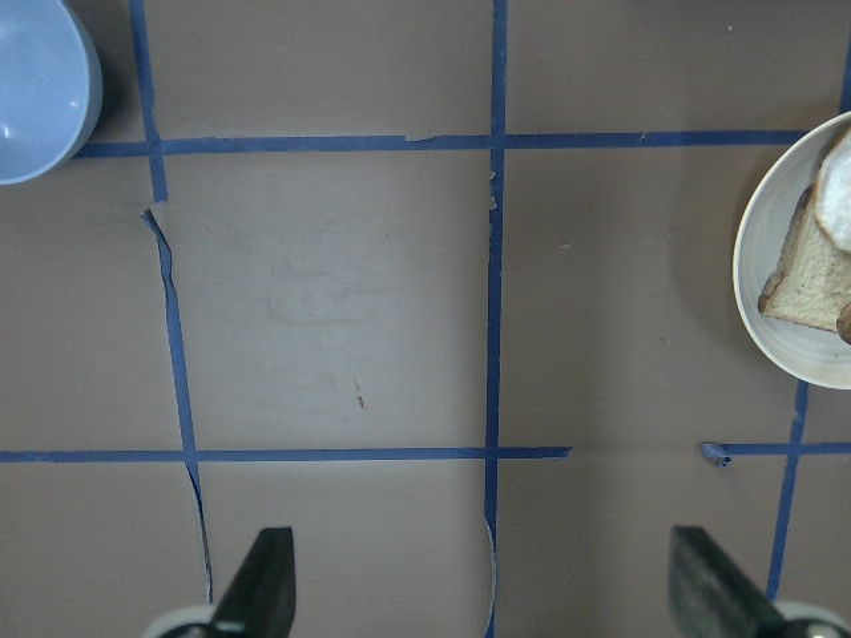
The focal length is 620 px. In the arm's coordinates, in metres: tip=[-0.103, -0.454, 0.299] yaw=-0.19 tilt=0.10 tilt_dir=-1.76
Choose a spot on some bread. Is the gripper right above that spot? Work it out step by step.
Bread: pixel (807, 291)
Where the gripper would land: (447, 311)
Offset right in the image ≈ 0.254 m
Offset up in the image ≈ 0.012 m
Image right, in the arm's axes = (cos(yaw), sin(yaw)) = (cos(-0.19), sin(-0.19)) = (0.982, -0.189)
Image up, in the arm's axes = (-sin(yaw), cos(yaw)) = (0.189, 0.982)
Move = offset right · image right + offset up · image up = 0.254 · (0.982, -0.189) + 0.012 · (0.189, 0.982) = (0.252, -0.036) m
New position = tip + move = (-0.103, -0.454) + (0.252, -0.036) = (0.149, -0.490) m
Length of the move = √(0.252² + (-0.036)²) = 0.255 m
Lined up (within 0.02 m)? 0.255 ≥ 0.02, so no
